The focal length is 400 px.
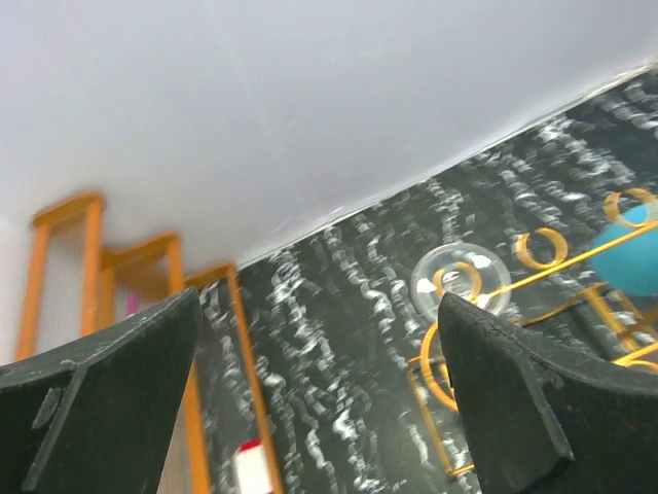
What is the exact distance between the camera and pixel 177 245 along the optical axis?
2.217 ft

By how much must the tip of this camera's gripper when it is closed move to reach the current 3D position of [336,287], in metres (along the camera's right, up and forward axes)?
(0.029, -0.049, 0.575)

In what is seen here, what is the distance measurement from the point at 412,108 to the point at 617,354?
0.485 m

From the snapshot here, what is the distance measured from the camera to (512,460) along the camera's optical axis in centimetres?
9.1

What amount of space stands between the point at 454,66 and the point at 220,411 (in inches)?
26.88

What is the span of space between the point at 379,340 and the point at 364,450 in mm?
165

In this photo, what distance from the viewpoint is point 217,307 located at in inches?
29.96

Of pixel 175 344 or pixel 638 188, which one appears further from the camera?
pixel 638 188

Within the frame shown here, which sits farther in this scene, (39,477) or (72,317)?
(72,317)

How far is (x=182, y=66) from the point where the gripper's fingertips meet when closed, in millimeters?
463

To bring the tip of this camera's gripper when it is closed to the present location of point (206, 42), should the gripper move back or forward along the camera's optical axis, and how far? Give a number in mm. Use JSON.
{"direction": "forward", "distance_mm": 341}

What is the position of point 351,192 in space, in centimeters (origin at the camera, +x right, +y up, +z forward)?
(5.8, 11.0, 78.6)

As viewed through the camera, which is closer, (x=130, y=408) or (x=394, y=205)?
(x=130, y=408)

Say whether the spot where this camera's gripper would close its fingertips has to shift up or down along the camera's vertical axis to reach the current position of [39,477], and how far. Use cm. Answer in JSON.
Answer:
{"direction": "down", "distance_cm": 2.1}

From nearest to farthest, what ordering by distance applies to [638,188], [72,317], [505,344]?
[505,344] → [72,317] → [638,188]

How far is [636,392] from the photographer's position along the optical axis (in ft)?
0.190

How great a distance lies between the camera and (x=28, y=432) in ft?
0.209

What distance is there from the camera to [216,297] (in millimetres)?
773

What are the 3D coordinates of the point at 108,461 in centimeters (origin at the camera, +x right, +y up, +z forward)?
(-4.7, -4.6, 8.7)

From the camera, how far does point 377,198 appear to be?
799 millimetres

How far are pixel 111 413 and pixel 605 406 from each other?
95 mm

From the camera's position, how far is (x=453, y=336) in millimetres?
130

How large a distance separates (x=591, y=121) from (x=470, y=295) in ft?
2.209

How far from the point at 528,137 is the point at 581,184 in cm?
14.2

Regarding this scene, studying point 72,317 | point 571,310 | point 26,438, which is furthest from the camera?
point 571,310

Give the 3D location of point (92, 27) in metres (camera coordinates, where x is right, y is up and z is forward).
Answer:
(-0.249, 0.241, 0.432)

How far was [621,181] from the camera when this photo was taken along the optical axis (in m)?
0.691
